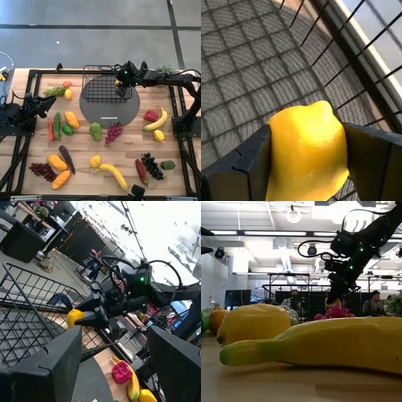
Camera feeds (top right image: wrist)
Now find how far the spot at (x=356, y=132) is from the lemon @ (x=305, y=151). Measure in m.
That's roughly 0.024 meters.
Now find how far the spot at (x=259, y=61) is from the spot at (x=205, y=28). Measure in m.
That's roughly 0.076 meters.
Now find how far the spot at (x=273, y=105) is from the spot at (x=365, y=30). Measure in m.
That's roughly 0.159 meters.
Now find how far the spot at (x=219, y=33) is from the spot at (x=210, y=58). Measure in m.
That's roughly 0.033 meters.
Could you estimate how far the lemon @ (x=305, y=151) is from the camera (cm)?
Somewhere near 8.6 centimeters.
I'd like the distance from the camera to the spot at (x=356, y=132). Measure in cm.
It's 8.7 centimeters away.
